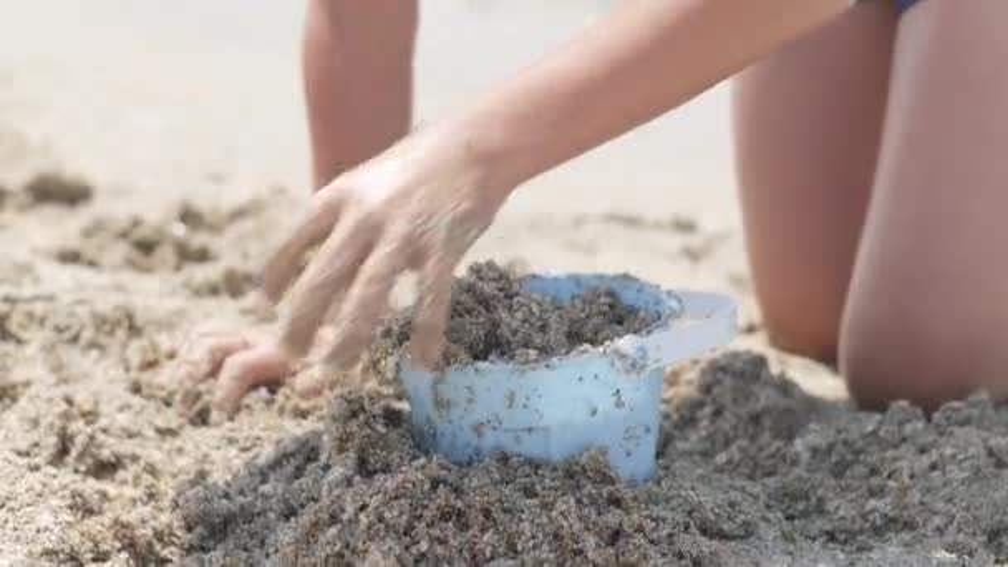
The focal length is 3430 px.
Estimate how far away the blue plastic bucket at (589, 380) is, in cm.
184.8
